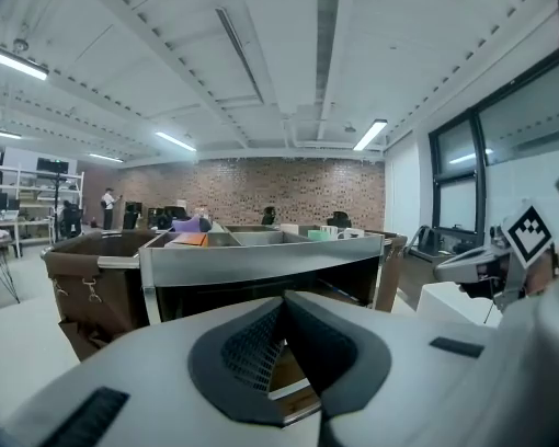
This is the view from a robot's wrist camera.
Prompt: distance camera point x=230, y=156
In meters, please. Just the number.
Response: 3.81

Prompt: I want to know how far point x=384, y=179 is from the camera. In meters, please. Just the number.
Response: 3.56

Prompt: camera to point x=414, y=110 distance pls
In meters, please. Just the number.
Response: 1.94

